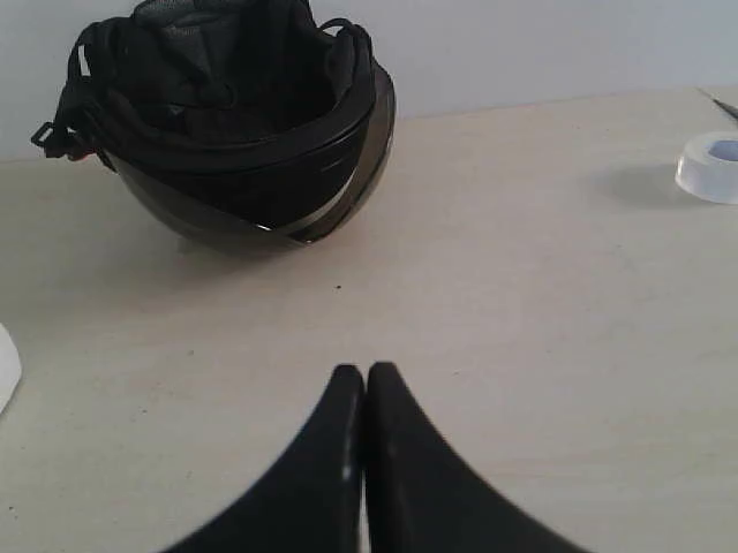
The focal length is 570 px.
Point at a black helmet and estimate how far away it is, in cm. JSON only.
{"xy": [231, 127], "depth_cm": 54.5}
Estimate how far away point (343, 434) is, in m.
0.087
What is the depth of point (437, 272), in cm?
43.4
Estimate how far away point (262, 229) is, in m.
0.414
